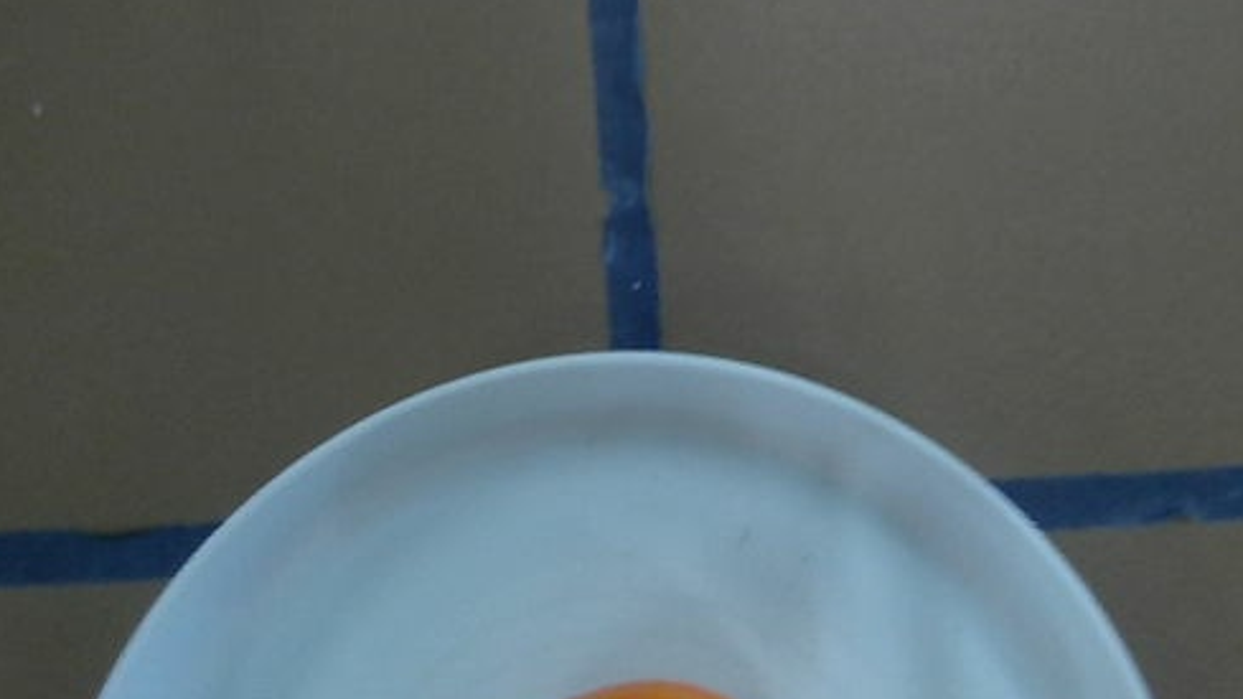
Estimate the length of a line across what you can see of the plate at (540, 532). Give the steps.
True span ≈ 15.9 cm
Edge pixels: (146, 617), (1104, 617)
Span in the image = 1104 - 146 = 958 px
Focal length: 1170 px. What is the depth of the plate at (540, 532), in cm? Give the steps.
Distance from the camera = focal length * true span / span in the image = 1170 * 15.9 / 958 = 19.4 cm
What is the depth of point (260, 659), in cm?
20.4
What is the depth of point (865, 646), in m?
0.210
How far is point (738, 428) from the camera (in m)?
0.208
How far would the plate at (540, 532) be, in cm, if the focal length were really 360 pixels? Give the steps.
Distance from the camera = focal length * true span / span in the image = 360 * 15.9 / 958 = 6.0 cm
